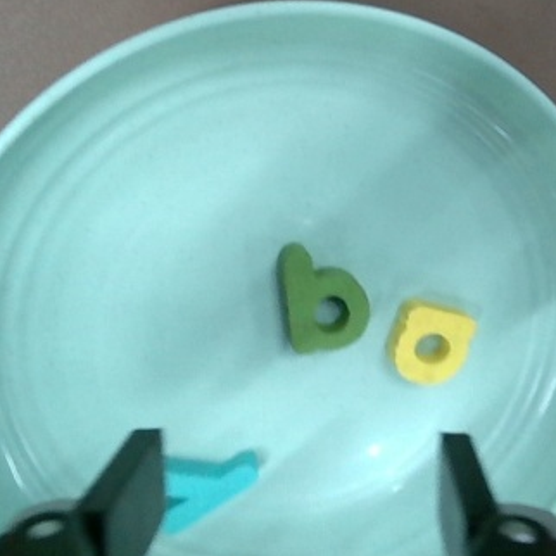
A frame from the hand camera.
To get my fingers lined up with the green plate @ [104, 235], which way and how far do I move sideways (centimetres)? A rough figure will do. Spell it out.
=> six centimetres to the left
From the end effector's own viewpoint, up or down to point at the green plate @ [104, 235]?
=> up
